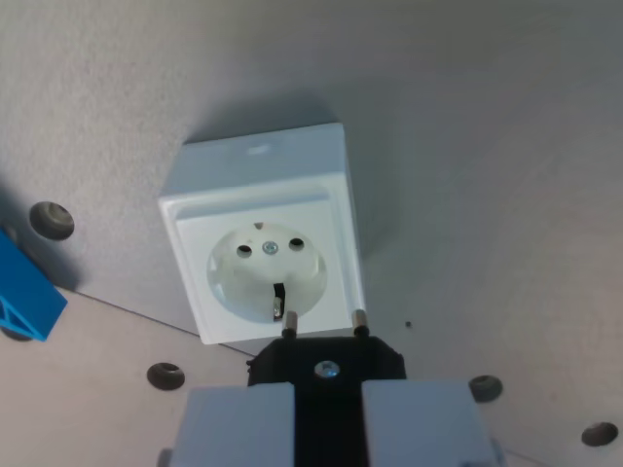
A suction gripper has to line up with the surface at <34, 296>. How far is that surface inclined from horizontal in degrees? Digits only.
87
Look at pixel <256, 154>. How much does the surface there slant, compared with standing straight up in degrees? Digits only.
3
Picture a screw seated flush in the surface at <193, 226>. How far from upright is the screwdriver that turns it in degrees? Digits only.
3
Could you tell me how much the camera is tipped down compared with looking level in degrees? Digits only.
61
